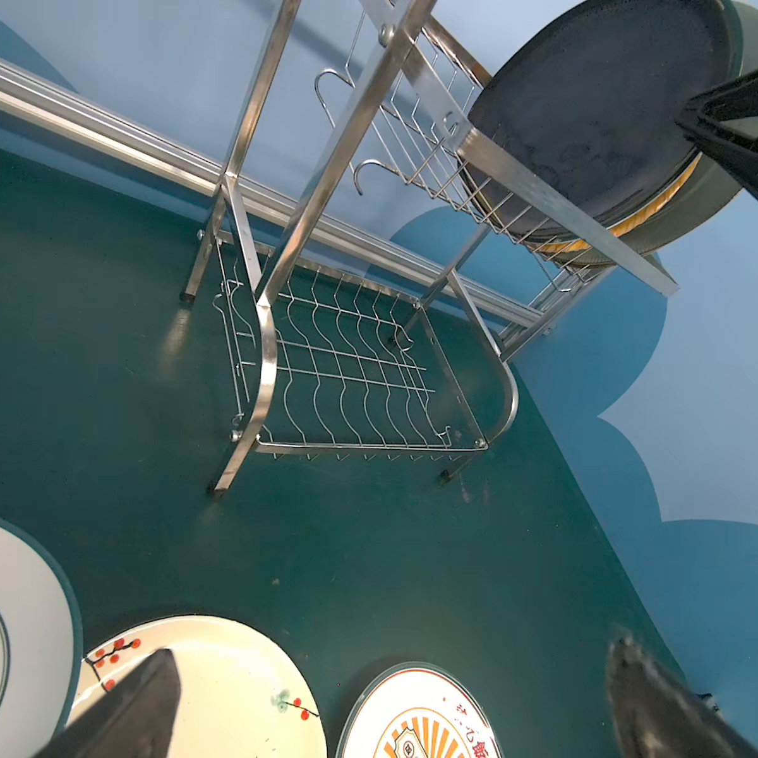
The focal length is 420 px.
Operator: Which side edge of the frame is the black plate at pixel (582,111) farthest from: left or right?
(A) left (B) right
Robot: (A) left
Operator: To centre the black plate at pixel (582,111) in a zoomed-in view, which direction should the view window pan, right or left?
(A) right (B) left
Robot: (A) right
